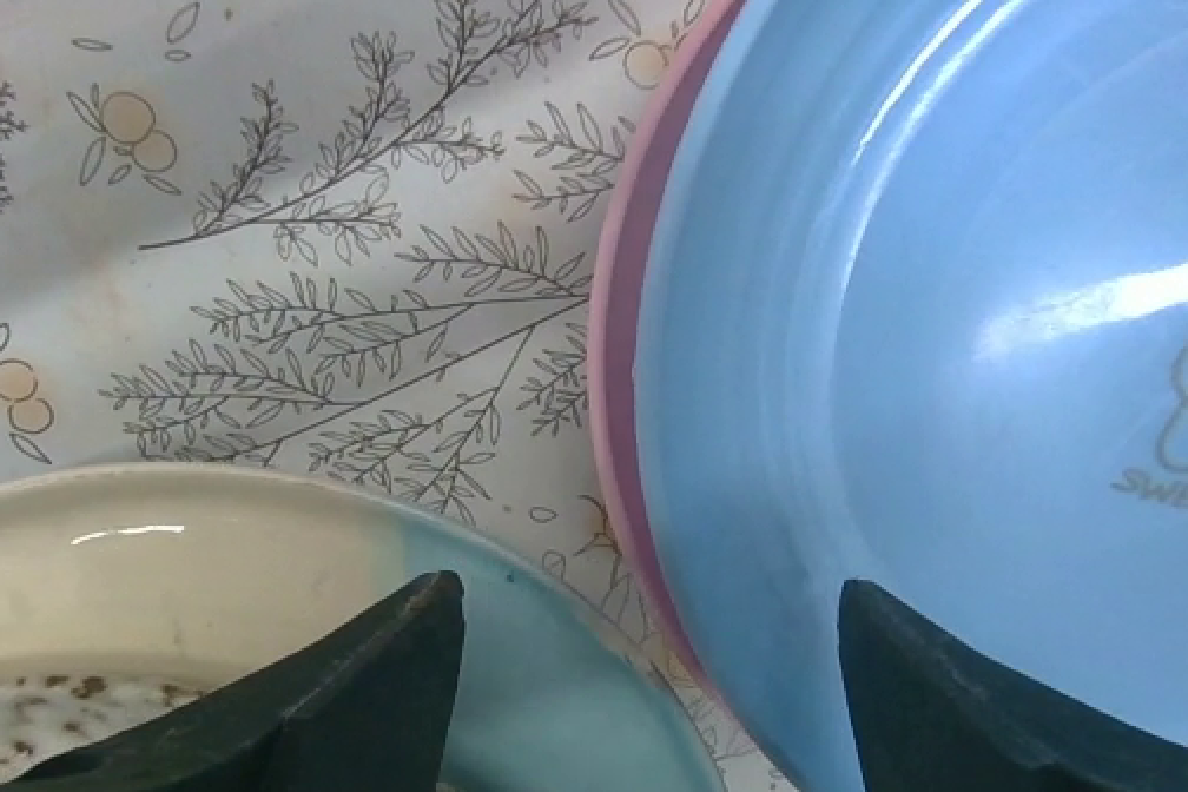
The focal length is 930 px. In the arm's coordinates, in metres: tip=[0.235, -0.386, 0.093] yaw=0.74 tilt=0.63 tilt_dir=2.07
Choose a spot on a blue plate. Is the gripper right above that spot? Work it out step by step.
Blue plate: pixel (1033, 328)
Going straight down, the gripper lands at: (599, 487)
Gap right in the image ≈ 0.065 m
Gap up in the image ≈ 0.043 m
Image right, in the arm's axes = (cos(yaw), sin(yaw)) = (cos(0.74), sin(0.74)) = (0.738, 0.674)
Image up, in the arm's axes = (-sin(yaw), cos(yaw)) = (-0.674, 0.738)
Move = gap right · image right + gap up · image up = 0.065 · (0.738, 0.674) + 0.043 · (-0.674, 0.738) = (0.019, 0.076) m
Goal = tip + move = (0.235, -0.386) + (0.019, 0.076) = (0.254, -0.310) m
Length of the move = √(0.019² + 0.076²) = 0.078 m
Lined up (within 0.02 m)? 0.078 ≥ 0.02, so no
